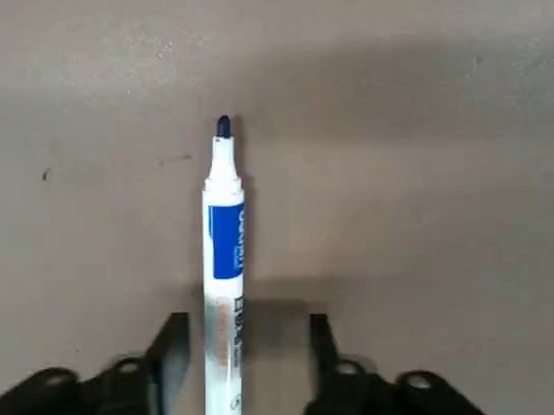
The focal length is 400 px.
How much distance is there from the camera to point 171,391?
12.8 centimetres

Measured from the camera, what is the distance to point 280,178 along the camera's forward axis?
0.483ft

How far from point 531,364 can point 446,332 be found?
0.125 ft

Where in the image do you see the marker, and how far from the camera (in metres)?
(225,281), 0.143 metres

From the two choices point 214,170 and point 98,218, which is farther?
point 98,218

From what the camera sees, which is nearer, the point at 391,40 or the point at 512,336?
the point at 391,40

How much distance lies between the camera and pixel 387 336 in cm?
16.3

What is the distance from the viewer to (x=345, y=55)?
0.439ft

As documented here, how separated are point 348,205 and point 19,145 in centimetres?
12.9

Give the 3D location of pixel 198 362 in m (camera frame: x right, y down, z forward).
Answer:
(-0.035, 0.068, 0.173)

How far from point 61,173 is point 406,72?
0.134 metres

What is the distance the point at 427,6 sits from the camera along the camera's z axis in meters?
0.128

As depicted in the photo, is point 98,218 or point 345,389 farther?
point 98,218

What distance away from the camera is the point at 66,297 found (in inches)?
6.64

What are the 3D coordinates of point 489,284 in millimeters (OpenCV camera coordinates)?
(83, 30, 154)

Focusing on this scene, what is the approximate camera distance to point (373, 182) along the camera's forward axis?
0.146 meters

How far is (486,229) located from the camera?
148mm

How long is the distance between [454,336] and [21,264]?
184 mm
